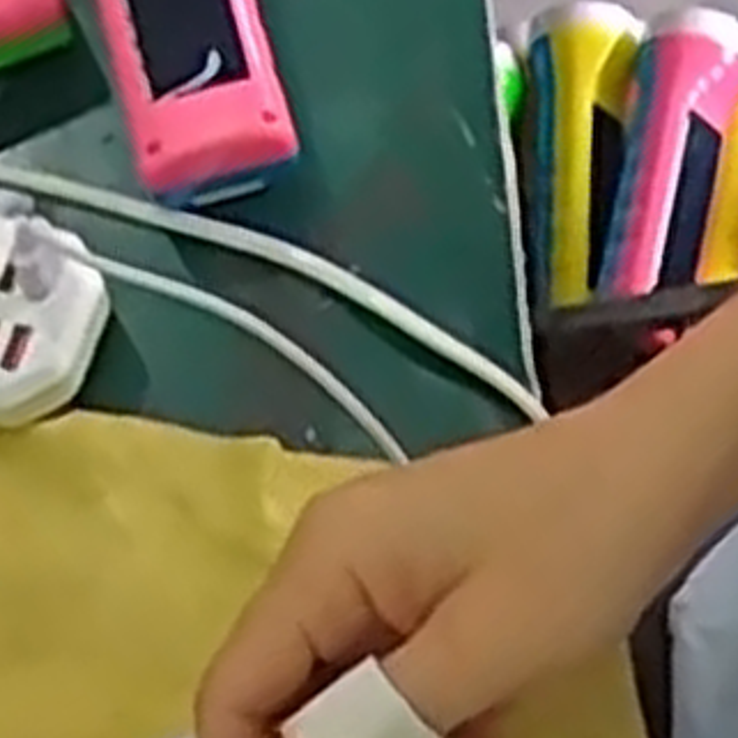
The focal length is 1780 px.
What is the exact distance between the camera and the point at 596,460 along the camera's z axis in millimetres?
379

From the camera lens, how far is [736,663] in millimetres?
517

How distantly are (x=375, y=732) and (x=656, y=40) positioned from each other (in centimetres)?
52.8

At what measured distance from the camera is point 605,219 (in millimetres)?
786

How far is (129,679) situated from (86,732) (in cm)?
1.5

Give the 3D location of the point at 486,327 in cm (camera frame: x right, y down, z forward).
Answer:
(3.1, -1.1, 46.7)

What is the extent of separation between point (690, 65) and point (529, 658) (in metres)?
0.492

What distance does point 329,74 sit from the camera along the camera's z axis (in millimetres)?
513

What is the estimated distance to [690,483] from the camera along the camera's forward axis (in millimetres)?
386

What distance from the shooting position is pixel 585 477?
375mm

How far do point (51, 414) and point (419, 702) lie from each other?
14.0 centimetres

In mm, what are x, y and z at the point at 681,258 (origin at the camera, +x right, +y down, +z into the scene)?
(137, -48, 772)

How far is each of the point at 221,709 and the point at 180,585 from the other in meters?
0.071

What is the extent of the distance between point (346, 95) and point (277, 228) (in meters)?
0.051

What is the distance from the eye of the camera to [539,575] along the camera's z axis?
14.42 inches

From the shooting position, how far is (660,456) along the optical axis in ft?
1.259

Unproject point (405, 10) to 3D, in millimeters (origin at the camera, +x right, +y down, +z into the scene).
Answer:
(11, -107, 527)

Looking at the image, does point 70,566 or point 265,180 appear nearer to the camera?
point 70,566

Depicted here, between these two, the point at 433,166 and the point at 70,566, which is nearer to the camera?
the point at 70,566

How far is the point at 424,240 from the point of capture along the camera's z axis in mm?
478
